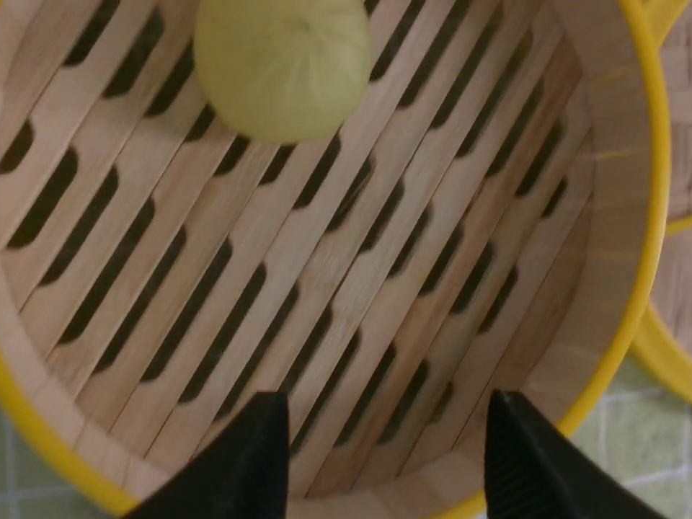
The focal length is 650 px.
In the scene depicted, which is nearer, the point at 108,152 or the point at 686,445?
the point at 108,152

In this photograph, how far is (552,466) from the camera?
0.087 metres

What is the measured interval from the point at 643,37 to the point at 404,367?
0.145 metres

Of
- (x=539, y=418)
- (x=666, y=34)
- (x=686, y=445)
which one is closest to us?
(x=539, y=418)

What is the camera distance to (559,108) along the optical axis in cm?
25.5

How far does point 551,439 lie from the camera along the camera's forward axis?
9.5cm

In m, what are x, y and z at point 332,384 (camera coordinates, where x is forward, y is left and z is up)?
(0.238, 0.005, -0.046)

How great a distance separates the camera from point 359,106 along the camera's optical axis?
0.230 m

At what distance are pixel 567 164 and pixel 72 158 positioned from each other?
18.0 centimetres

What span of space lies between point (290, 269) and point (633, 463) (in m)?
0.207

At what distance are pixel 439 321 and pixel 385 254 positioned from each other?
3.4 cm

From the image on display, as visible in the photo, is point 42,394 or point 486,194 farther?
point 486,194

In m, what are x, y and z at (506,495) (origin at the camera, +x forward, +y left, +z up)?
(0.102, -0.025, -0.037)

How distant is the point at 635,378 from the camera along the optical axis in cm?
31.2

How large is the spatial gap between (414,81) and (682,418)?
0.220m

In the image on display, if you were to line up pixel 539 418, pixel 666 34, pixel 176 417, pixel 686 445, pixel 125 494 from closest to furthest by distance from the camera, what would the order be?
pixel 539 418, pixel 125 494, pixel 176 417, pixel 666 34, pixel 686 445

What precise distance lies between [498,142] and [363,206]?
0.060 metres

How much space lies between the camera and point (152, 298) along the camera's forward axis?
21.6cm

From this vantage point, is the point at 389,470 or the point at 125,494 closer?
the point at 125,494

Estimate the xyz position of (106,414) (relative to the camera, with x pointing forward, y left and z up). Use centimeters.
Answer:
(21.1, 7.7, -5.0)

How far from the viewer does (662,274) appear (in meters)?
0.284

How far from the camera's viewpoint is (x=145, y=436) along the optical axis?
0.215 meters

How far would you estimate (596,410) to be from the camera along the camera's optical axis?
0.306 m
